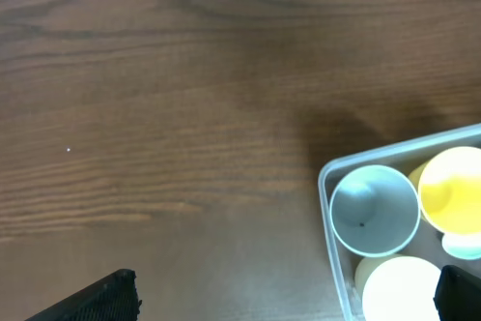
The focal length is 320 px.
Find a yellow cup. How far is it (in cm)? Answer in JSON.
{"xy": [462, 181], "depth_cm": 27.6}
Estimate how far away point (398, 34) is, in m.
0.368
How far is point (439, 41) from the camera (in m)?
0.366
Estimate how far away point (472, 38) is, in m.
0.366
